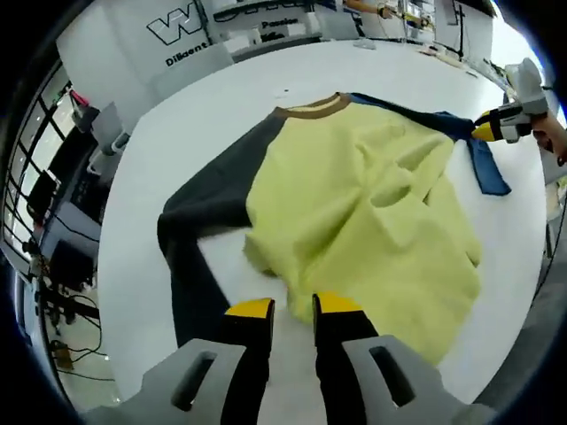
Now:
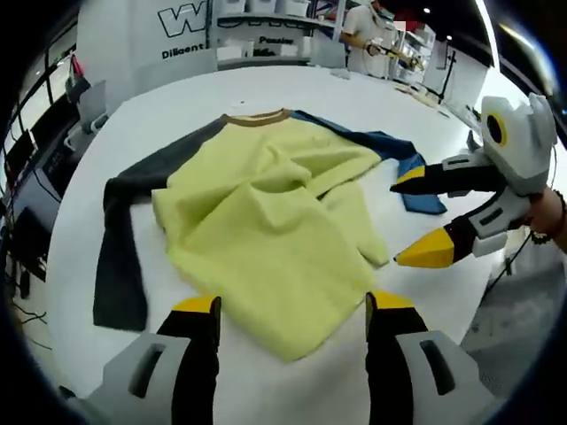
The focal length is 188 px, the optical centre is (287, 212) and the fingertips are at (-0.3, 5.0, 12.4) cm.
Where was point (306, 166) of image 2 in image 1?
[403, 165]
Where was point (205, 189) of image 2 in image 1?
[318, 218]
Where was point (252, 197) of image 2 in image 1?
[376, 218]
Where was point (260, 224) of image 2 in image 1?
[387, 247]
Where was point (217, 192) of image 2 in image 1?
[334, 219]
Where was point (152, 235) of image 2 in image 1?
[245, 276]
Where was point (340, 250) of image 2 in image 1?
[455, 257]
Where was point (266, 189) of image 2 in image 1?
[381, 203]
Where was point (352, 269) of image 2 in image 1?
[465, 275]
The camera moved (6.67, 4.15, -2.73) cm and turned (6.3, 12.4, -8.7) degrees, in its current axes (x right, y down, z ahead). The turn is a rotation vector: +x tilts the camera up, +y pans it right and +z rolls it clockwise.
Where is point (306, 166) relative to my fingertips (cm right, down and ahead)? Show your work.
Same point in image 1: (403, 165)
Lens distortion: too large to triangulate
Depth ≈ 22.5 cm
Right of the camera = (x - centre x) · depth / focal length = (306 - 287) · 22.5 / 188 = 2.3 cm
Down from the camera = (y - centre y) · depth / focal length = (166 - 212) · 22.5 / 188 = -5.5 cm
Offset = (right, down, depth) - fingertips = (2.3, -5.5, 22.5) - (-0.3, 5.0, 12.4) = (2.6, -10.5, 10.1) cm
Between the fingers? no
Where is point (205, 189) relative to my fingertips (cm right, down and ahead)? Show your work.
Same point in image 1: (318, 218)
Lens distortion: too large to triangulate
Depth ≈ 16.0 cm
Right of the camera ≈ -7.6 cm
Down from the camera ≈ -2.1 cm
Offset = (right, down, depth) - fingertips = (-7.6, -2.1, 16.0) - (-0.3, 5.0, 12.4) = (-7.3, -7.1, 3.6) cm
Between the fingers? no
